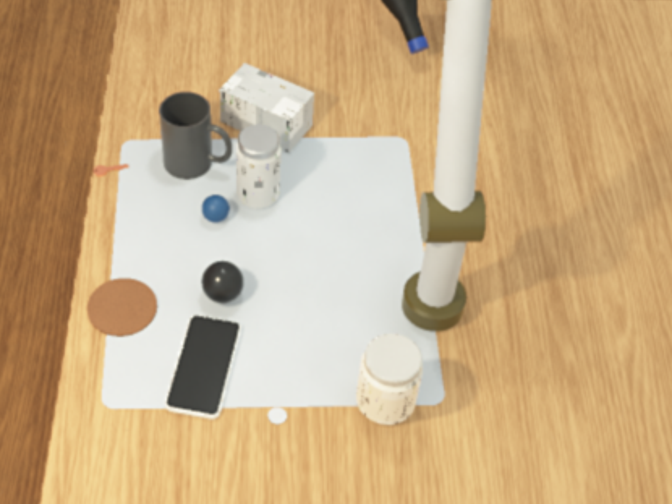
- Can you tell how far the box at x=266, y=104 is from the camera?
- roughly 162cm
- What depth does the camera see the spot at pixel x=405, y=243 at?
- roughly 156cm
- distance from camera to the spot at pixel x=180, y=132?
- roughly 153cm
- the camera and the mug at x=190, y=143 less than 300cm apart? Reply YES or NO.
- YES
